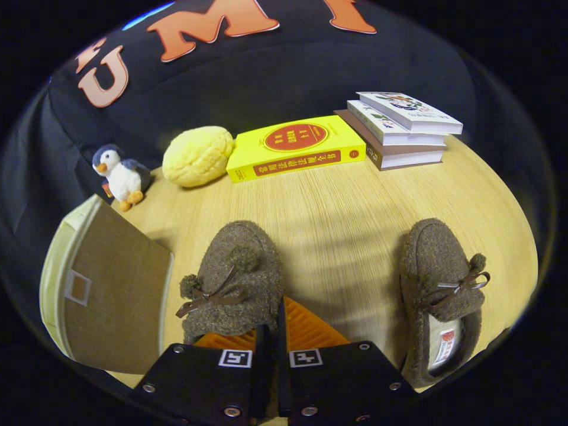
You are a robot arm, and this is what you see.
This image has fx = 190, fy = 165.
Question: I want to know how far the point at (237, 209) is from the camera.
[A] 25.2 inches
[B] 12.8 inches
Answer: B

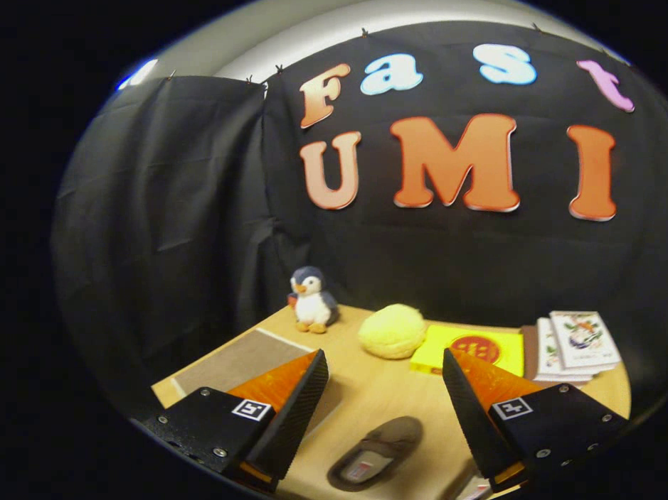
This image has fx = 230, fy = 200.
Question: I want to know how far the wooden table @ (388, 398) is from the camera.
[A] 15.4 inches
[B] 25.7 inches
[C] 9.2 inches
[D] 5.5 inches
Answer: A

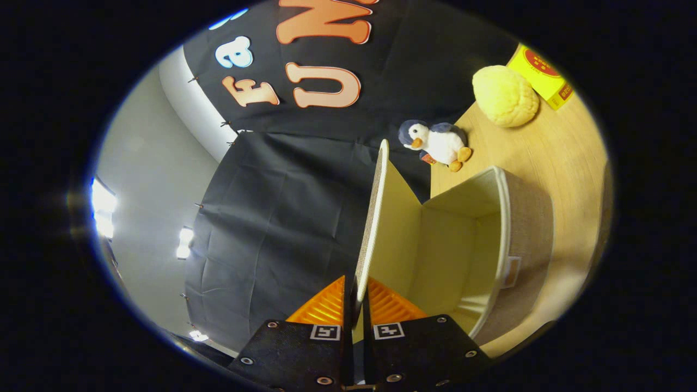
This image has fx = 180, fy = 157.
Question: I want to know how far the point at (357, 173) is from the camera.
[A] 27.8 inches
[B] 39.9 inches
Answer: B

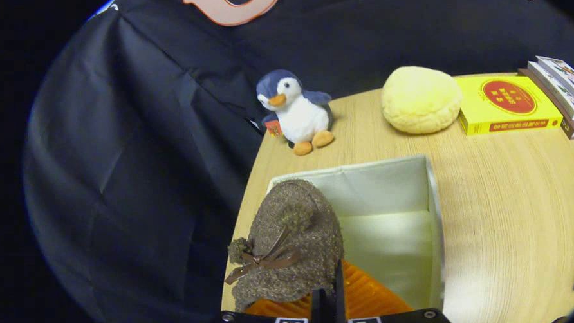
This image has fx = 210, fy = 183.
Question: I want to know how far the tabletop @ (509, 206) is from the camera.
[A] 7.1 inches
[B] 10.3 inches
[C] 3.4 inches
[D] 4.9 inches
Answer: A

